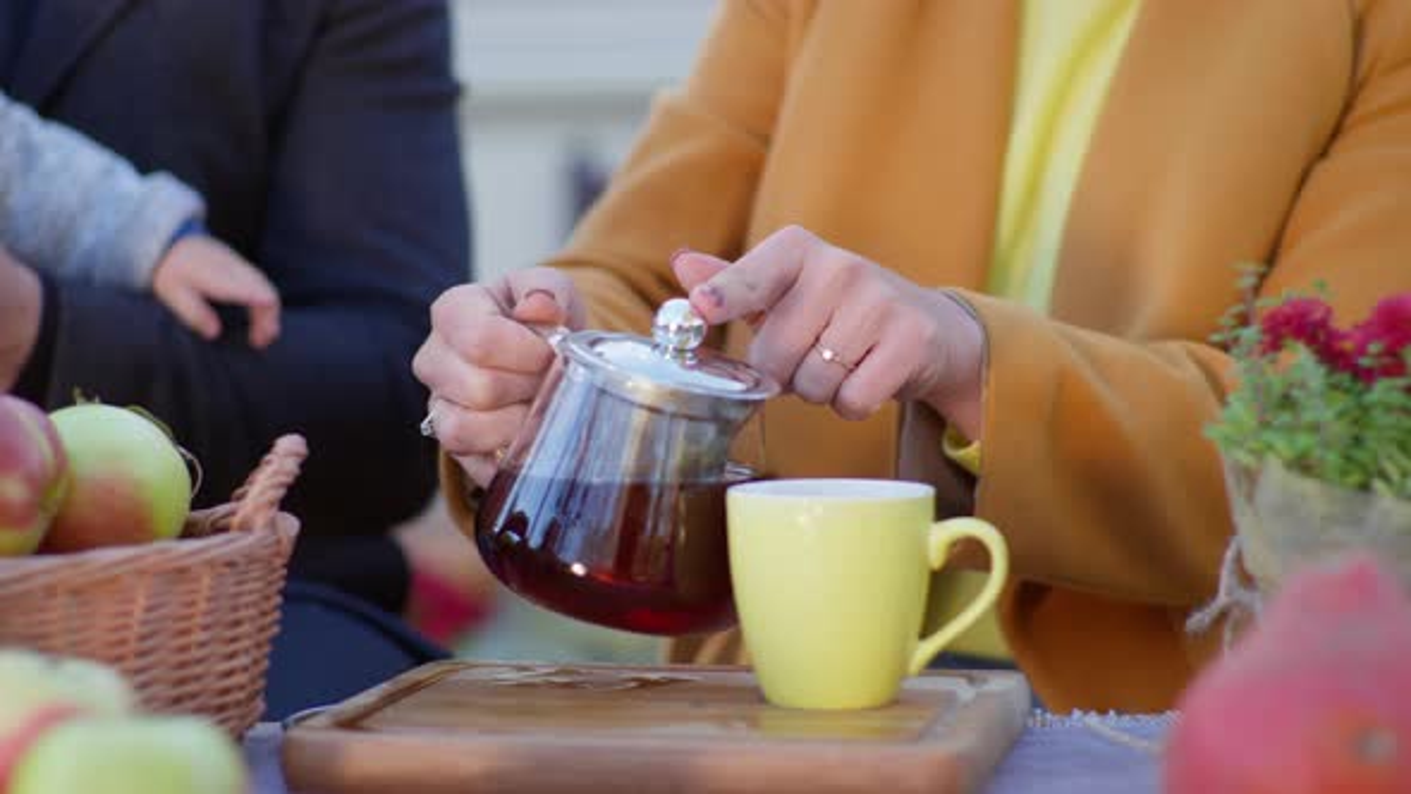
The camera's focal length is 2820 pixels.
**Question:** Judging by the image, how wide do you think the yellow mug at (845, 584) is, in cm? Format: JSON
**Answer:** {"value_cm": 12}

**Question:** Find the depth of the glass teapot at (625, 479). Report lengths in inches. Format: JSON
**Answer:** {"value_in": 50}

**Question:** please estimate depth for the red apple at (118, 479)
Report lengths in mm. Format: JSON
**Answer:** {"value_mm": 1232}

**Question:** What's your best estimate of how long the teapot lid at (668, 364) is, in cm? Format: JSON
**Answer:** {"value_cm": 10}

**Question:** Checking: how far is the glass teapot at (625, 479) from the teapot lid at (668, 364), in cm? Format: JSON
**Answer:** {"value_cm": 6}

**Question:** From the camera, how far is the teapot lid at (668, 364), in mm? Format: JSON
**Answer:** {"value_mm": 1279}

